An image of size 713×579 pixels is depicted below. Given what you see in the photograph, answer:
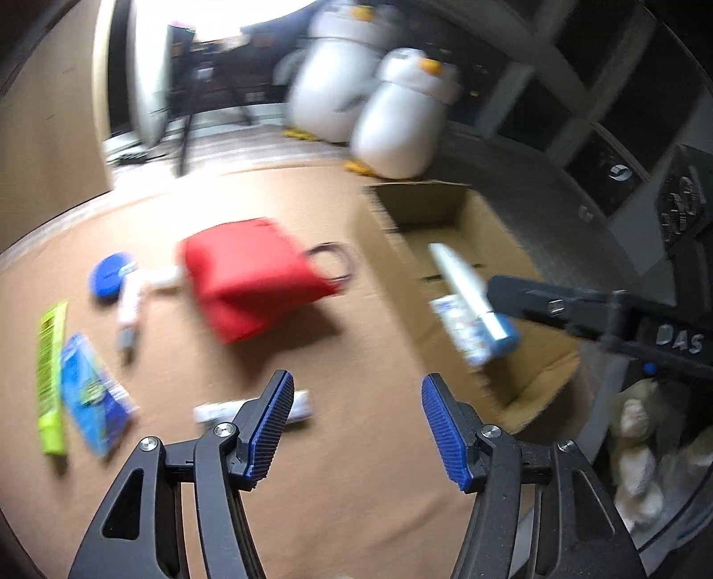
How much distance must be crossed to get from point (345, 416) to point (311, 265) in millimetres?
124

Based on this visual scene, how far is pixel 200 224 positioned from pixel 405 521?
0.351 meters

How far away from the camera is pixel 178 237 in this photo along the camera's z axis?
24.3cm

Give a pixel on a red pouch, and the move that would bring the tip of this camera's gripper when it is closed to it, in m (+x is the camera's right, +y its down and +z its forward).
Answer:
(254, 276), offset (-0.075, -0.054, 0.058)

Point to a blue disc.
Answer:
(107,279)

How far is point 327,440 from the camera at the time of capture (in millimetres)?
193

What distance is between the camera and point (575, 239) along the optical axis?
22.51 inches

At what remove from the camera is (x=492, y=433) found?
70mm

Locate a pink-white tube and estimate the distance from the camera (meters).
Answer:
(132,307), 0.177 meters

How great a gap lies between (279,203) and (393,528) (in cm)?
35.2

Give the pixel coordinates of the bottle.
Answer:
(468, 290)

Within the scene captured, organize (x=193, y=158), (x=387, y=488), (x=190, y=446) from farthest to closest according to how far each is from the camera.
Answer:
(x=193, y=158) > (x=387, y=488) > (x=190, y=446)

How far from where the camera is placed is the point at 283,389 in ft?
0.347

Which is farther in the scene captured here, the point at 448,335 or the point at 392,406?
the point at 392,406

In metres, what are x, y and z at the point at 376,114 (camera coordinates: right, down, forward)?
(0.024, -0.249, 0.300)

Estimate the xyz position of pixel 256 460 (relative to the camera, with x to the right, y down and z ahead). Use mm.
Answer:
(-30, 47, 68)

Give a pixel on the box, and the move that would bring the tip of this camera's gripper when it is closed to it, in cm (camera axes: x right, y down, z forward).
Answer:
(428, 205), offset (8.9, -15.9, 19.5)

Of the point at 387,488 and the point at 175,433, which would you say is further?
the point at 387,488

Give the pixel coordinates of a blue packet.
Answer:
(94, 392)

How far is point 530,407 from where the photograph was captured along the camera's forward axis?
0.200 m

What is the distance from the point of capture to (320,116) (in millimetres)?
356

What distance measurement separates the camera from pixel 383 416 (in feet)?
0.707

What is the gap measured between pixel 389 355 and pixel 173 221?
0.276 metres
